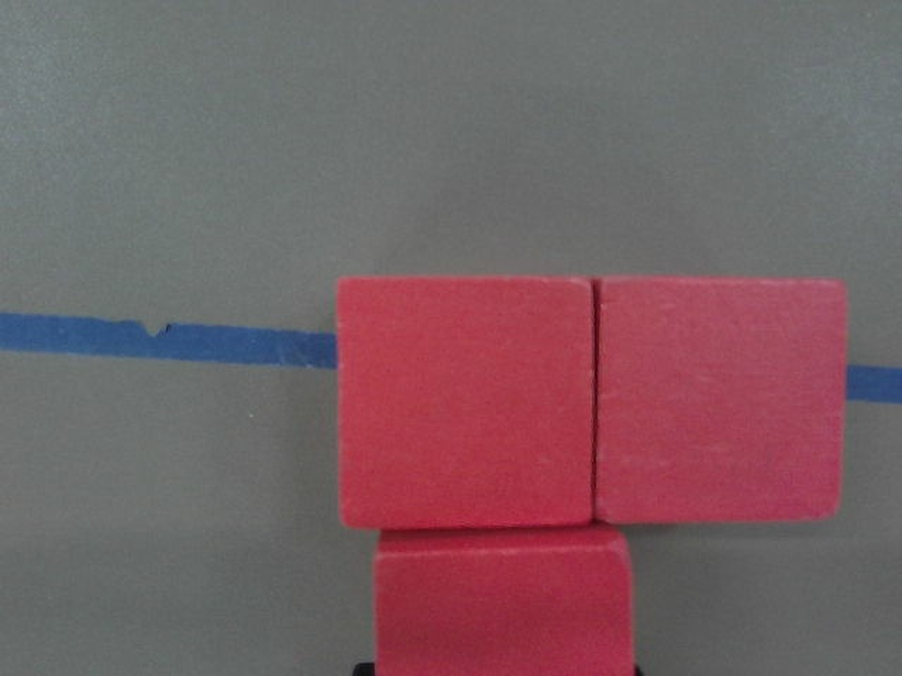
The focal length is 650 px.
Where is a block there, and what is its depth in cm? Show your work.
Location: (722, 372)
Endpoints: (600, 399), (844, 401)
Size in the image = √((844 - 600)² + (401 - 399)²) = 244 px
Actual size ≈ 5.1 cm
Depth = focal length × actual size / size in the image = 650 × 5.1 / 244 = 13.6 cm
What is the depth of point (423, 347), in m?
0.13
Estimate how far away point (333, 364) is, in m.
0.18
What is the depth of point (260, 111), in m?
0.17
